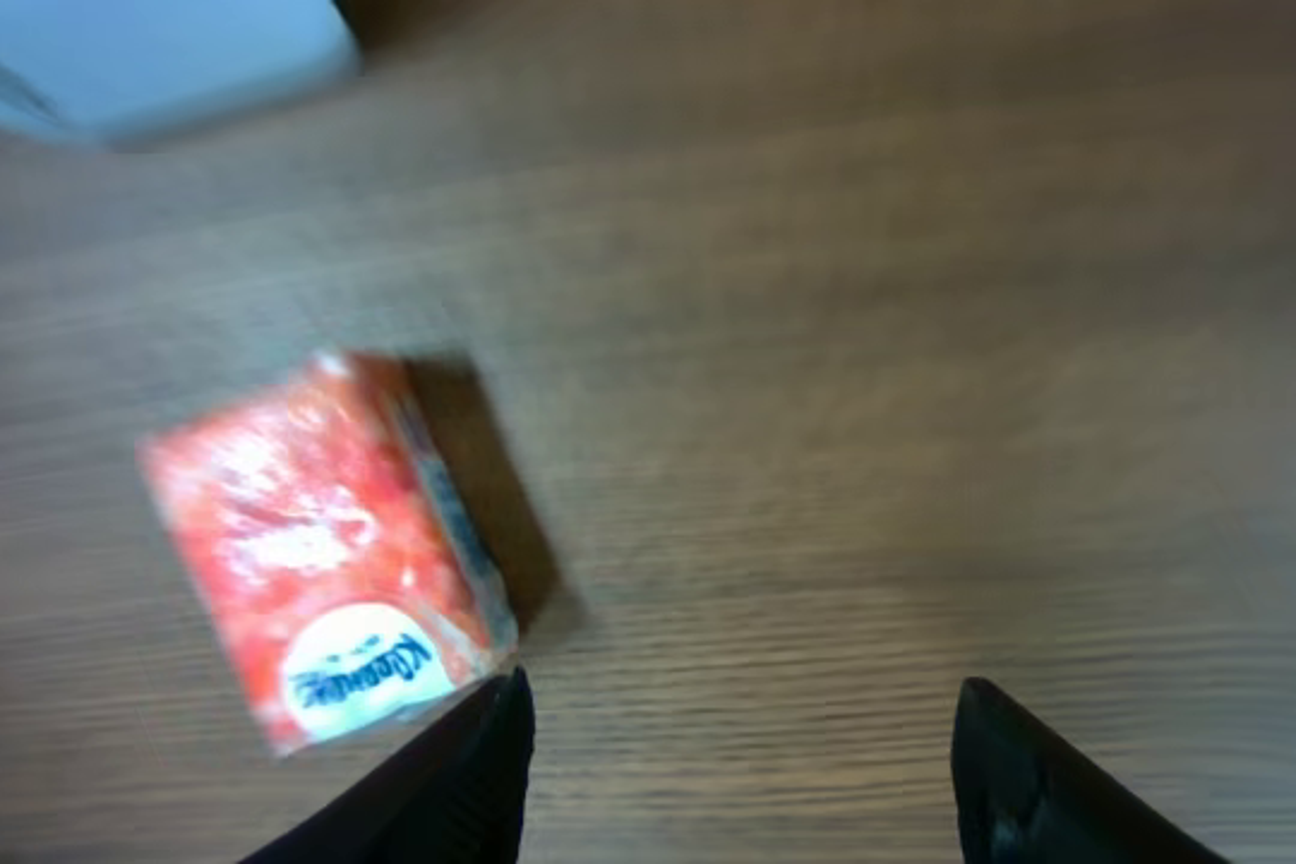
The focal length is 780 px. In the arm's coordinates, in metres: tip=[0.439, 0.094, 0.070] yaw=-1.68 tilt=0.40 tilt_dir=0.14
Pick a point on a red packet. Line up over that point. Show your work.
Red packet: pixel (313, 517)
Where the gripper would land: (780, 572)
Offset right in the image ≈ -0.092 m
Offset up in the image ≈ 0.015 m
Image right, in the arm's axes = (cos(yaw), sin(yaw)) = (cos(-1.68), sin(-1.68)) = (-0.109, -0.994)
Image up, in the arm's axes = (-sin(yaw), cos(yaw)) = (0.994, -0.109)
Move = offset right × image right + offset up × image up = -0.092 × (-0.109, -0.994) + 0.015 × (0.994, -0.109) = (0.025, 0.090) m
New position = tip + move = (0.439, 0.094) + (0.025, 0.090) = (0.464, 0.184) m
Length of the move = √(0.025² + 0.090²) = 0.093 m
Lined up before moving (within 0.02 m)? 0.093 ≥ 0.02, so no
